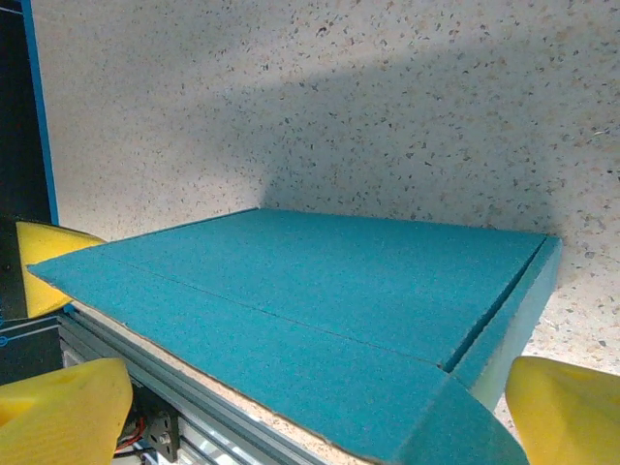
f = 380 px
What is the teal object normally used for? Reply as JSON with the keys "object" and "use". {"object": "box", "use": "holding, storing or packing items"}
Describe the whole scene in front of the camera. A flat teal box with a folded lid rests on a pale speckled surface, close to a metal rail along the edge. Yellow gripper fingers show at the left and right edges of the view. Some dark panels and a few wires are visible at the left and lower left.
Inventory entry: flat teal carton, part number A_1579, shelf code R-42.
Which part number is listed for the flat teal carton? A_1579
Going by depth from the camera, is point [26, 232] the nearer one relative to the paper box at [320, 301]? (yes/no) no
Has point [522, 325] got more than 30 cm of space between it and the camera? (yes/no) no
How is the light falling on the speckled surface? It is uneven, with a broad soft shadow behind the box and brighter areas around it.
